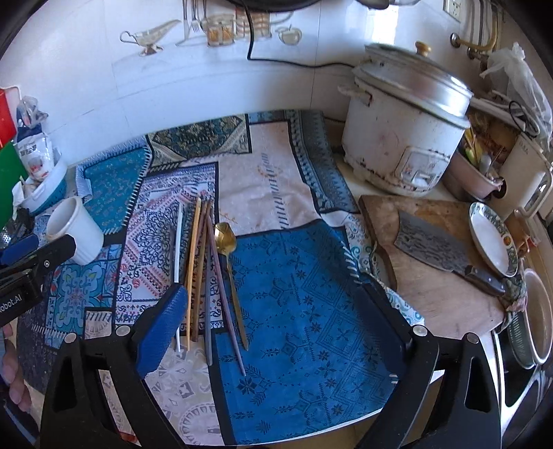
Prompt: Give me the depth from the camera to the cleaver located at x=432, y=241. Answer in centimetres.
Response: ~28.3 centimetres.

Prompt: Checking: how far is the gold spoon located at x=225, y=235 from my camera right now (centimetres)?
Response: ~30.2 centimetres.

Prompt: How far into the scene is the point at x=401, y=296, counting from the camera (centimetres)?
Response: ~23.7 centimetres.

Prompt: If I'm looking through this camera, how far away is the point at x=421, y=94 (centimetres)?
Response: ~20.8 centimetres.

